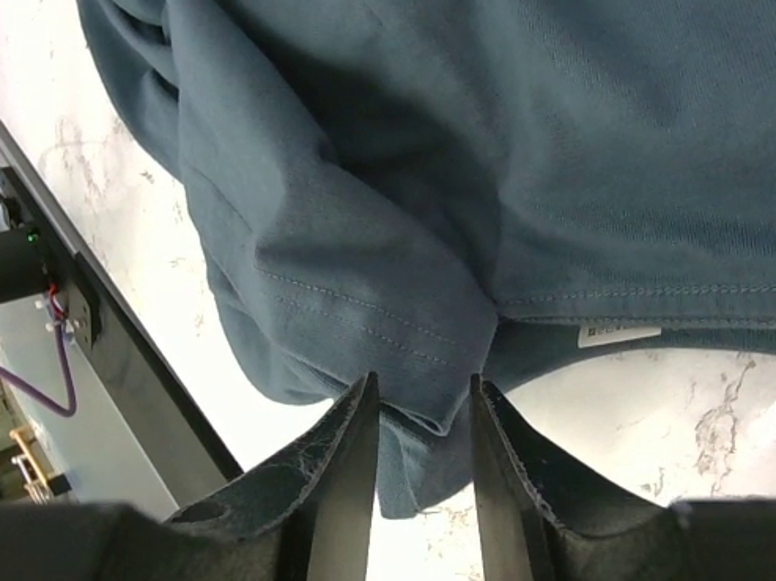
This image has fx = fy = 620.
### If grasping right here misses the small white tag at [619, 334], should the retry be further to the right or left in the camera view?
right

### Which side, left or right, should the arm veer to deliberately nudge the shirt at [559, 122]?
right

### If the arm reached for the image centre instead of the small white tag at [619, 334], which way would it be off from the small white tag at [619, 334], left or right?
left

